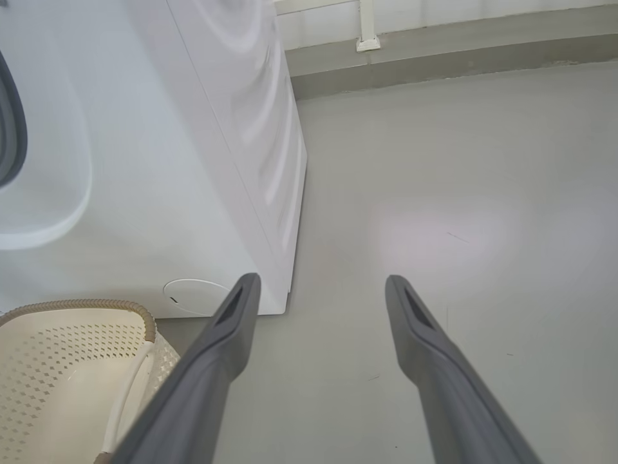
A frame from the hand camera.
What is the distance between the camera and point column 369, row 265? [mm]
486 millimetres

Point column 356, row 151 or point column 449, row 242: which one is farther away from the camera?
point column 356, row 151

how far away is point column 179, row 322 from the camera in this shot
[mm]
478 millimetres

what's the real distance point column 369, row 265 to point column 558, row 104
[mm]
572 millimetres

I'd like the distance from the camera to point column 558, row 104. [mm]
651 millimetres

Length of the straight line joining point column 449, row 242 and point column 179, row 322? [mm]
428 millimetres

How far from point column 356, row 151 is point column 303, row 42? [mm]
526 millimetres

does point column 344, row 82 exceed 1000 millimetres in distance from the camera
nope

